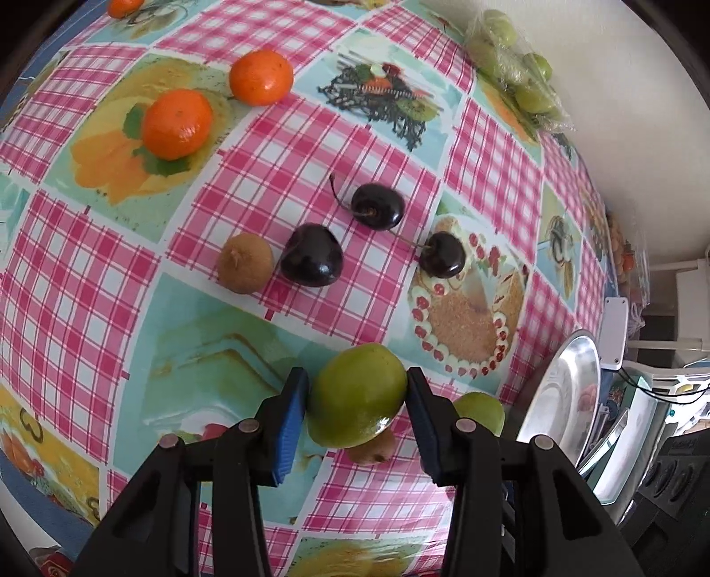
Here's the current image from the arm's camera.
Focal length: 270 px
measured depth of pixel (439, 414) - 0.084 m
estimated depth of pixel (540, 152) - 0.232 m
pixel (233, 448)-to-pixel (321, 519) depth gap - 0.067 m
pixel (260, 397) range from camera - 0.123 m
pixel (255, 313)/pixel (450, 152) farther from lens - pixel (450, 152)
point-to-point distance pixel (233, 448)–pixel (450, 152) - 0.218 m
